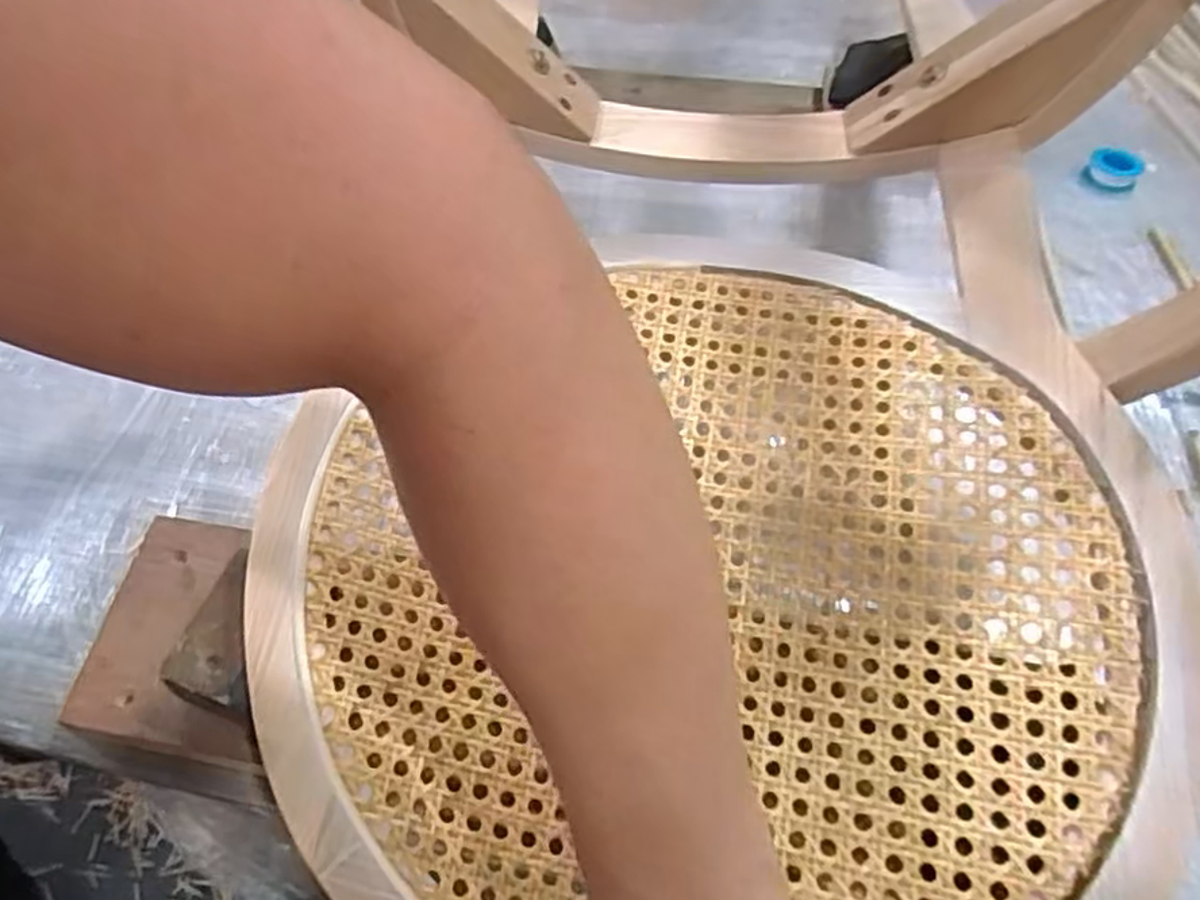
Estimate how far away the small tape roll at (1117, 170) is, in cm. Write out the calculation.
Opposite edges: (1081, 170), (1145, 170)
Physical span ≈ 5.5 cm
Apparent span = 1145 − 1081 = 64 px
Focal length ≈ 860 px
Depth = focal length × physical span / apparent span = 860 × 5.5 / 64 = 73.9 cm
